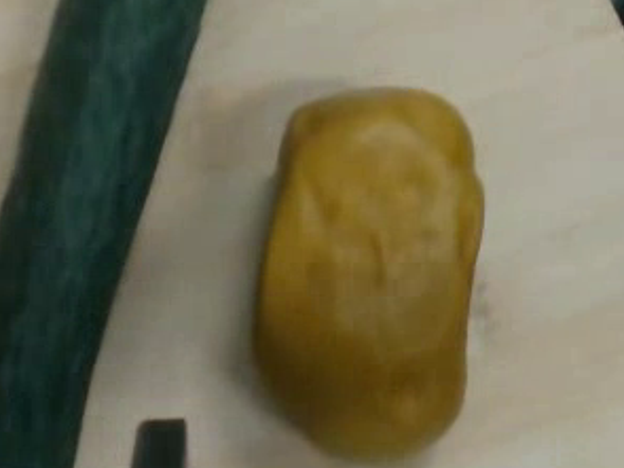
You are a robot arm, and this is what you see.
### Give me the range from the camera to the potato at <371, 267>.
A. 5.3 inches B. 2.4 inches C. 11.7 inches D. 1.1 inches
C

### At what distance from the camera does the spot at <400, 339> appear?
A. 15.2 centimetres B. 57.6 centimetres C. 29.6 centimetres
C

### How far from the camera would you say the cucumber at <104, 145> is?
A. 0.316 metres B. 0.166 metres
A

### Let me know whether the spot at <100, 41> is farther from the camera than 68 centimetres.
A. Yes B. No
B

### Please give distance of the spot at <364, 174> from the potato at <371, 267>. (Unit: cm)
2.3 centimetres

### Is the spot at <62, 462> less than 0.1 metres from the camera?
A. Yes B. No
B

